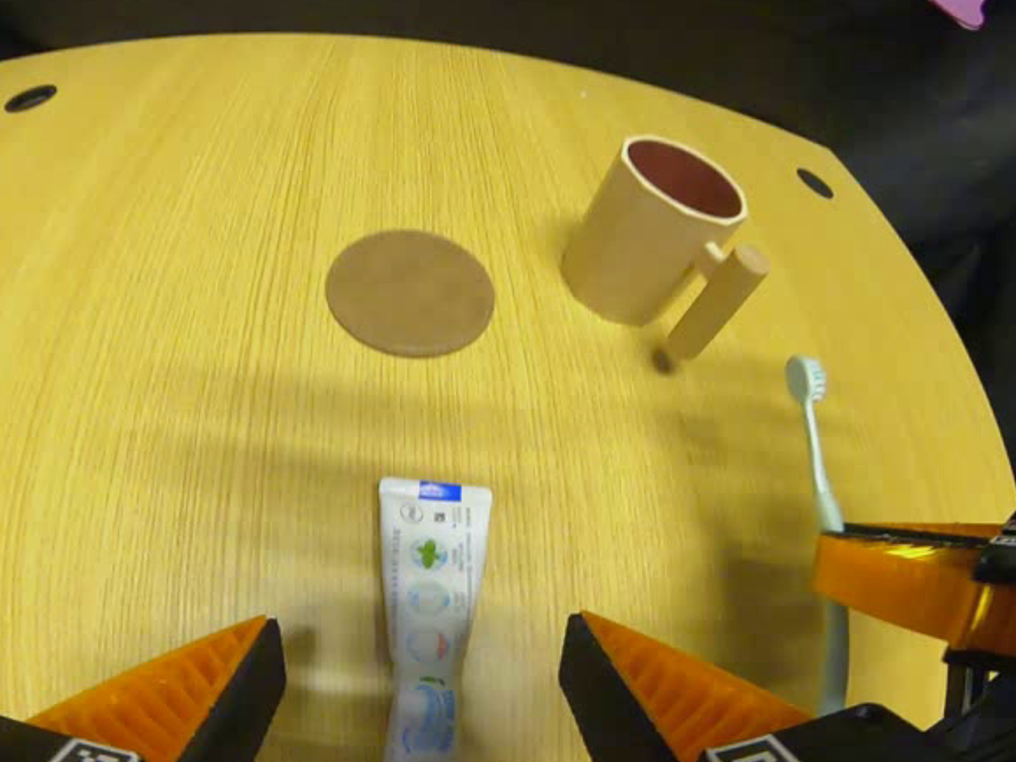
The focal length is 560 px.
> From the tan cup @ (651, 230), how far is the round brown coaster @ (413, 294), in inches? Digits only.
5.1
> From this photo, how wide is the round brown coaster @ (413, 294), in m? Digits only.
0.092
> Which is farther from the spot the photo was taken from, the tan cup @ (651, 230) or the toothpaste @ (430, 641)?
tan cup
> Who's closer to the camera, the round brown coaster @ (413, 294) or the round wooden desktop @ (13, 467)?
round wooden desktop
